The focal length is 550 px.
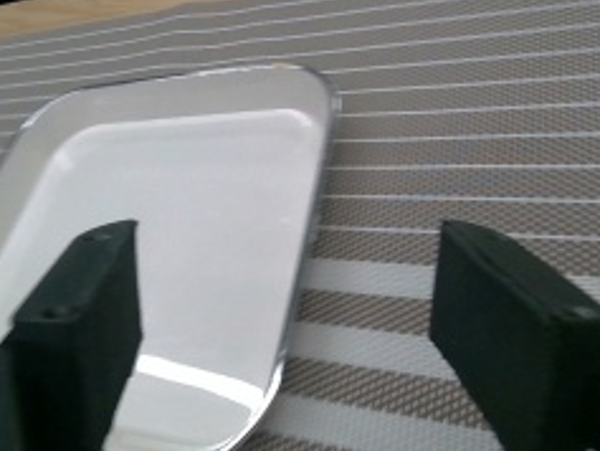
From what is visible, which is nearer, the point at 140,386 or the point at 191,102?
the point at 140,386

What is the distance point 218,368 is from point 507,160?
111 millimetres

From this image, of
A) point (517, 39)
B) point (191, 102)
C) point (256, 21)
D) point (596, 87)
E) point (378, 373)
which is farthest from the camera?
point (256, 21)

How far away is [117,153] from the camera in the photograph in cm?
23.8

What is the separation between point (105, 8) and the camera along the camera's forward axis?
32.0cm

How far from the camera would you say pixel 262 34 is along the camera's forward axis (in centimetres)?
25.7

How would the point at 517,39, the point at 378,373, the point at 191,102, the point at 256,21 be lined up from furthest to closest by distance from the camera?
the point at 256,21 > the point at 191,102 > the point at 517,39 > the point at 378,373

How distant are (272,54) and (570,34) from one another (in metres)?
0.12

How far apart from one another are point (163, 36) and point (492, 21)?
0.524 ft

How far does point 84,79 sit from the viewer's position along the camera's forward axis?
282 millimetres

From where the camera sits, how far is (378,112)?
20.8 centimetres

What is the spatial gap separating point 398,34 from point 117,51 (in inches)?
5.96

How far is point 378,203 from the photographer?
7.30 inches

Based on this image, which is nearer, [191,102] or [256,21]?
[191,102]

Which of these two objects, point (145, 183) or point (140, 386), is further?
point (145, 183)

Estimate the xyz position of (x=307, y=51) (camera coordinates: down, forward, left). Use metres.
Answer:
(-0.075, 0.239, -0.003)

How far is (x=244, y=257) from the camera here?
0.617 ft

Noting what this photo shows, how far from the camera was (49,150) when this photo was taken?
0.816 ft

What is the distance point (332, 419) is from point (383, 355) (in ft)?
0.07

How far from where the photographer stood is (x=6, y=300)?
8.27 inches

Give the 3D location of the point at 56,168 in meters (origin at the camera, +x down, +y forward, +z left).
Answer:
(-0.027, 0.246, 0.114)

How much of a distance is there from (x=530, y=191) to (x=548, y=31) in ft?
0.23

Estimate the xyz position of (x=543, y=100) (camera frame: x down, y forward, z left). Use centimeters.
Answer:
(-4.1, 18.9, -7.9)
